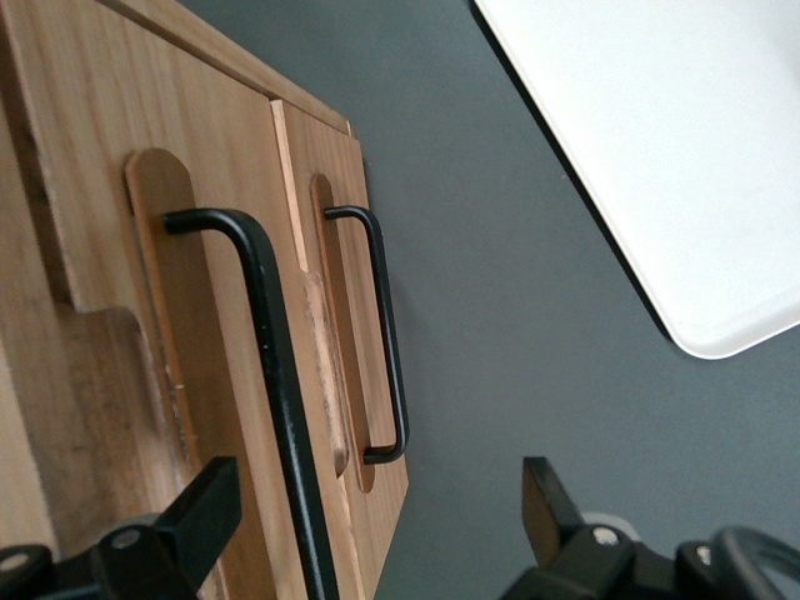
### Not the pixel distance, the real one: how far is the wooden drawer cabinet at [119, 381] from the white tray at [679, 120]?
40.3cm

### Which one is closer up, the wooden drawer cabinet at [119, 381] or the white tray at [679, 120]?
The wooden drawer cabinet

